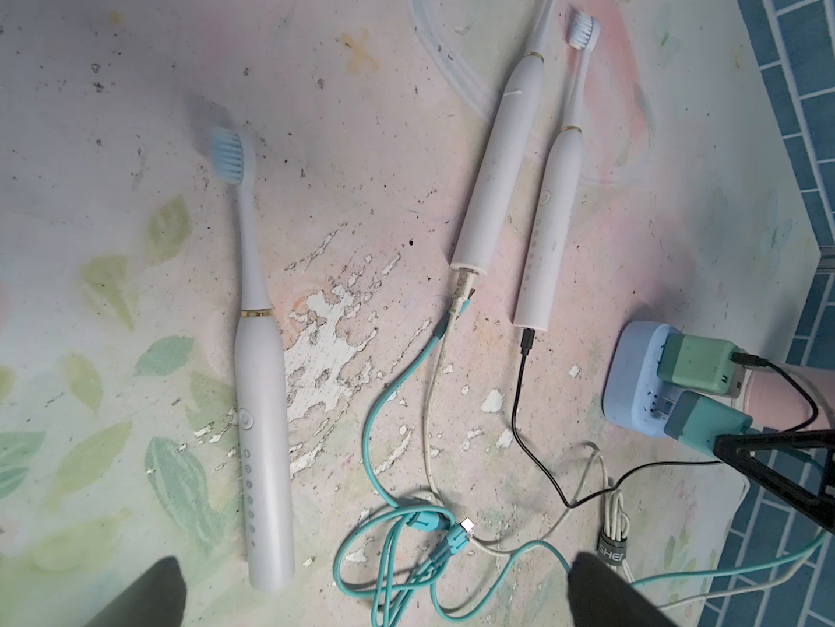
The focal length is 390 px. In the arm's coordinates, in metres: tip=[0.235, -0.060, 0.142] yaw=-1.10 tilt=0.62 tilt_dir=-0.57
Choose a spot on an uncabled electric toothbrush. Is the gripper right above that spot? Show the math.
Uncabled electric toothbrush: at (261, 449)
Spot straight below the gripper: (253, 415)
Error right in the picture ≈ 0.003 m
Error up in the picture ≈ -0.016 m
Picture right, in the arm's axes = (cos(yaw), sin(yaw)) = (cos(-1.10), sin(-1.10)) = (0.454, -0.891)
Picture up, in the arm's axes = (-sin(yaw), cos(yaw)) = (0.891, 0.454)
Move = error right * picture right + error up * picture up = 0.003 * (0.454, -0.891) + (-0.016) * (0.891, 0.454) = (-0.013, -0.010) m
Goal = tip + move = (0.235, -0.060) + (-0.013, -0.010) = (0.222, -0.070) m
Distance to move = sqrt((-0.013)^2 + (-0.010)^2) = 0.016 m
Lined up (within 0.02 m)? 0.016 < 0.02, so yes
